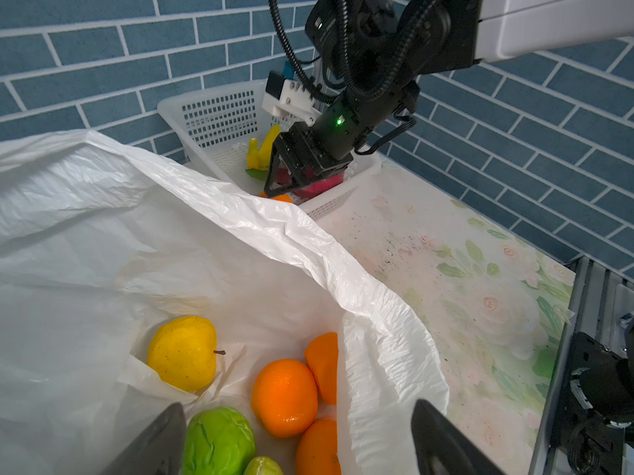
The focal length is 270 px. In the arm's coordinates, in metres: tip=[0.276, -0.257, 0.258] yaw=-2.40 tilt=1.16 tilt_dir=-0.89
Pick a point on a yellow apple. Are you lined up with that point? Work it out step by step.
Yellow apple: at (181, 353)
Going straight down, the gripper lands at: (263, 461)
Error right in the picture ≈ -0.092 m
Error up in the picture ≈ 0.088 m
Picture right, in the arm's axes = (cos(yaw), sin(yaw)) = (cos(-2.40), sin(-2.40)) = (-0.737, -0.675)
Picture up, in the arm's axes = (-sin(yaw), cos(yaw)) = (0.675, -0.737)
Move = error right × picture right + error up × picture up = -0.092 × (-0.737, -0.675) + 0.088 × (0.675, -0.737) = (0.127, -0.003) m
Target = tip + move = (0.276, -0.257) + (0.127, -0.003) = (0.403, -0.260) m
Length of the move = √(0.127² + (-0.003)²) = 0.127 m
Lined up (within 0.02 m)? 0.127 ≥ 0.02, so no
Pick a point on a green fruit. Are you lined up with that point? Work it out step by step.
Green fruit: at (218, 441)
Going straight down, the gripper lands at: (263, 461)
Error right in the picture ≈ -0.040 m
Error up in the picture ≈ 0.014 m
Picture right, in the arm's axes = (cos(yaw), sin(yaw)) = (cos(-2.40), sin(-2.40)) = (-0.737, -0.675)
Picture up, in the arm's axes = (-sin(yaw), cos(yaw)) = (0.675, -0.737)
Move = error right × picture right + error up × picture up = -0.040 × (-0.737, -0.675) + 0.014 × (0.675, -0.737) = (0.039, 0.017) m
Target = tip + move = (0.276, -0.257) + (0.039, 0.017) = (0.315, -0.240) m
Length of the move = √(0.039² + 0.017²) = 0.043 m
Lined up (within 0.02 m)? 0.043 ≥ 0.02, so no
